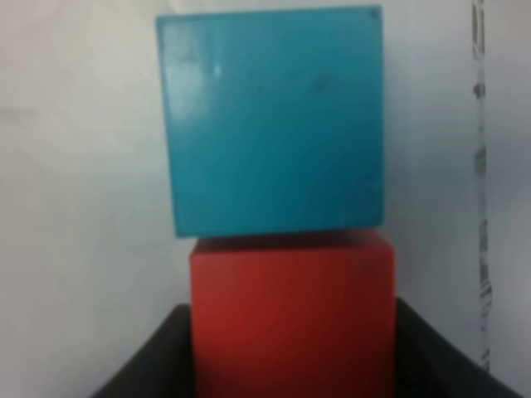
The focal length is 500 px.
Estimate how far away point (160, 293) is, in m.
0.133
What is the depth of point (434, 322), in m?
0.138
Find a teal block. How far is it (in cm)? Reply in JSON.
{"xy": [274, 120], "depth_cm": 8.8}
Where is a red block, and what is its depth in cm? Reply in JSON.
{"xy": [290, 315], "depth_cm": 10.0}
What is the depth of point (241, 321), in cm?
10.0
